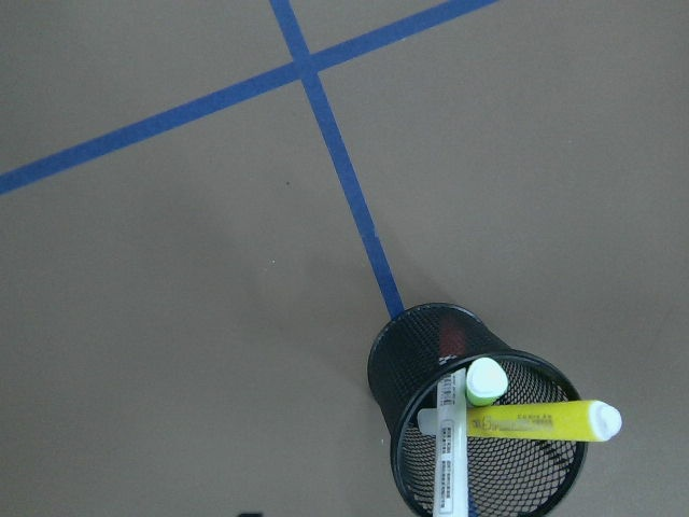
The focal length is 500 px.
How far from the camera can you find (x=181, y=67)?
0.893ft

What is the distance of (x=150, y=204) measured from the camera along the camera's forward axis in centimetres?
28.2

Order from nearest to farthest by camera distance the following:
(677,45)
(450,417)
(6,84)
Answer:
(450,417) → (6,84) → (677,45)

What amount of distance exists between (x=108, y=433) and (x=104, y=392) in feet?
0.09

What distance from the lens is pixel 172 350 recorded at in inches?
11.67

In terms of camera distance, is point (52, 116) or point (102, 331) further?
point (102, 331)

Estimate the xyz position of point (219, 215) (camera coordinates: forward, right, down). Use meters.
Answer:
(0.286, -0.072, -0.023)

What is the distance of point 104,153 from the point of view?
276 millimetres

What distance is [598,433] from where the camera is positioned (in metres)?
0.19

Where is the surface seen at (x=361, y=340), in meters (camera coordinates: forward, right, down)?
(0.306, 0.010, 0.052)

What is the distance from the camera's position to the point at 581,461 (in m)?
0.22

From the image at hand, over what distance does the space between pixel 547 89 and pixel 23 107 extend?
0.967ft

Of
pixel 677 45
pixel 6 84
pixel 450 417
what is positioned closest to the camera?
pixel 450 417

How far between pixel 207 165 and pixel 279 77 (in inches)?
2.52

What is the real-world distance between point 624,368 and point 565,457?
0.13 metres

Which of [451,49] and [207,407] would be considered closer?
[451,49]

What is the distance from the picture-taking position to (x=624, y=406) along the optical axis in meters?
0.33

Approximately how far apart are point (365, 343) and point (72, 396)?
178 mm

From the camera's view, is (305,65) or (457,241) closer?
(305,65)

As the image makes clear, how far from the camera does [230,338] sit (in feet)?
0.98

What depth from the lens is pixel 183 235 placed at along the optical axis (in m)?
0.29

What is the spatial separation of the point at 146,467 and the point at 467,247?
0.24 meters

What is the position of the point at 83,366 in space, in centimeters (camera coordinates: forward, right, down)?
(29.3, -15.4, 6.5)
